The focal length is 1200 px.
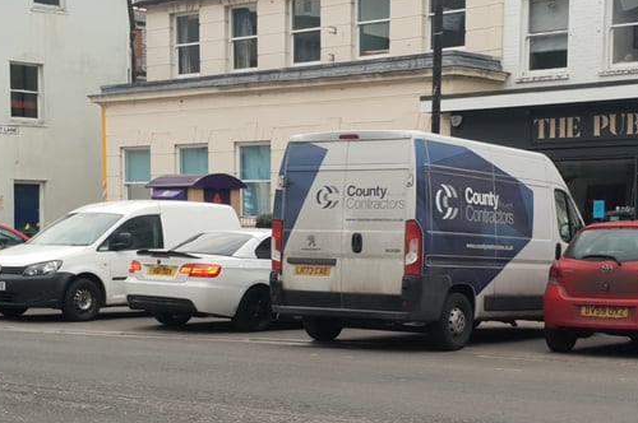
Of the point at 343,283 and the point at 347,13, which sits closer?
the point at 343,283

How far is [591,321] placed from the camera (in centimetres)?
1377

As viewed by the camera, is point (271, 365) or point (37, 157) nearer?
point (271, 365)

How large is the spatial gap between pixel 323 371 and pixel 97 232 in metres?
7.95

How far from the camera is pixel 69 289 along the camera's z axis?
18.2 m

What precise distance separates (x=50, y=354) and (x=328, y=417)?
4977 millimetres

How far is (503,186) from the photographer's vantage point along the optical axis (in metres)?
15.5

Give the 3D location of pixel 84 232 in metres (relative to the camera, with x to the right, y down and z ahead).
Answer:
(-3.71, 0.33, 19.07)

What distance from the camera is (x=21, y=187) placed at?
3689 cm

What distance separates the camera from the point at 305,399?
997 cm

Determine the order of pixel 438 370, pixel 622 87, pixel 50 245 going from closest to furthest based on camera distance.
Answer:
pixel 438 370 < pixel 50 245 < pixel 622 87

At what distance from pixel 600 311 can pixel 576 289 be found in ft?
1.33

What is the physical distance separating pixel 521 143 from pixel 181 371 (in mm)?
14441

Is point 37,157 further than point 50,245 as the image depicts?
Yes

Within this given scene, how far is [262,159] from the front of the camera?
96.5 feet

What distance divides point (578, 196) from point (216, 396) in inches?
611

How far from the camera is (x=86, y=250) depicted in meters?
18.6

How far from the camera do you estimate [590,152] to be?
936 inches

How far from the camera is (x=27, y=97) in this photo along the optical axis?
3717cm

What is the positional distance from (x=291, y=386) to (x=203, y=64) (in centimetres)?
2191

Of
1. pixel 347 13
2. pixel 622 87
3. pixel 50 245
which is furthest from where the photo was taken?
pixel 347 13

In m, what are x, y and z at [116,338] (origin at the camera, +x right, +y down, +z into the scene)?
(-2.58, 1.62, 15.38)

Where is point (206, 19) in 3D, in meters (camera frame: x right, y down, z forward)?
(-2.98, -5.07, 31.72)
